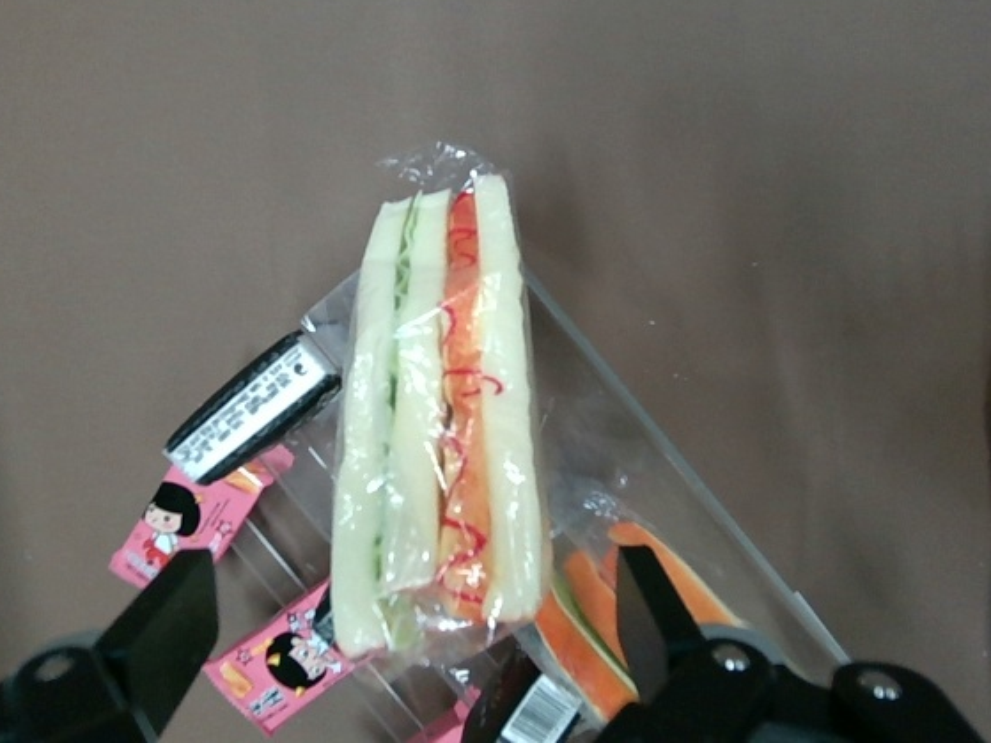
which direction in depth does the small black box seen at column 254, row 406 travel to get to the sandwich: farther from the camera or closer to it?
closer
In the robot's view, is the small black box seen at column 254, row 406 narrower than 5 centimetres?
yes
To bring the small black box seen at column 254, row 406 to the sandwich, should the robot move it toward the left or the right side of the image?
right
